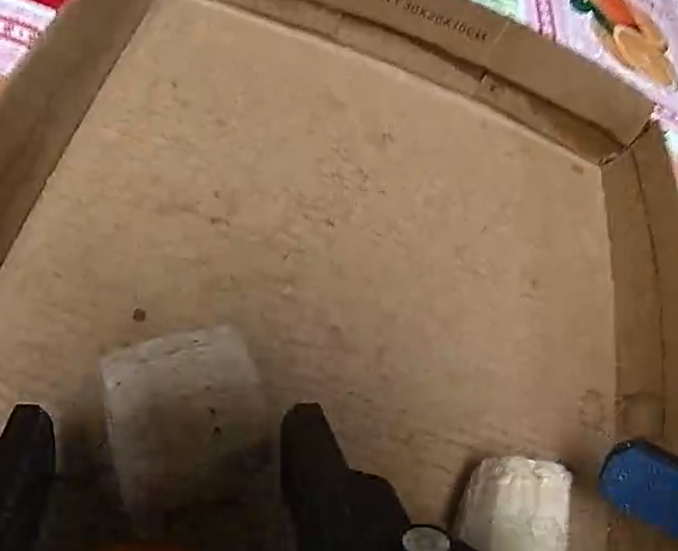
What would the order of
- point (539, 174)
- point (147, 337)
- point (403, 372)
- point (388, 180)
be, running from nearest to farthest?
point (147, 337) → point (403, 372) → point (388, 180) → point (539, 174)

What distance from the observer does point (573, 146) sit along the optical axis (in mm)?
250

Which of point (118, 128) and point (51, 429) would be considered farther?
point (118, 128)

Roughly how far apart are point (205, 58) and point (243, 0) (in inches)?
1.32

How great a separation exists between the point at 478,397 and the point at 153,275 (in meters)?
0.097

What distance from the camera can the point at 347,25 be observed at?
224 millimetres

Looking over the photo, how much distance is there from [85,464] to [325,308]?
0.246 feet

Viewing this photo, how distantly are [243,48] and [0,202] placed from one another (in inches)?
4.23

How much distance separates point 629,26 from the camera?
340 millimetres

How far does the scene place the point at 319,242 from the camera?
183 millimetres

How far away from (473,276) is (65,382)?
4.91 inches

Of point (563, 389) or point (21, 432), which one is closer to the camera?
point (21, 432)

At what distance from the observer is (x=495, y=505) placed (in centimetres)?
14.2

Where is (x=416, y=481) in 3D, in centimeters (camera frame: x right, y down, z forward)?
(2.2, 5.3, 16.0)

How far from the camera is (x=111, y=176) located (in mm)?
169

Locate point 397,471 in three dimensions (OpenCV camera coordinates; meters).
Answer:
(0.017, 0.049, 0.159)

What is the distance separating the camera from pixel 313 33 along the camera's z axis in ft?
0.745

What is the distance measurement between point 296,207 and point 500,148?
9.3 cm

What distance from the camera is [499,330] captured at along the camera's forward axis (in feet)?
0.633

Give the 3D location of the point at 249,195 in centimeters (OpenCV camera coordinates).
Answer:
(-2.5, -2.3, 18.2)

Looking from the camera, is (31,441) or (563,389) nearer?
(31,441)

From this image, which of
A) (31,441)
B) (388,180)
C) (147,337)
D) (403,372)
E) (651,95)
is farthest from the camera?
(651,95)

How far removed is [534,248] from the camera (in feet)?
0.709
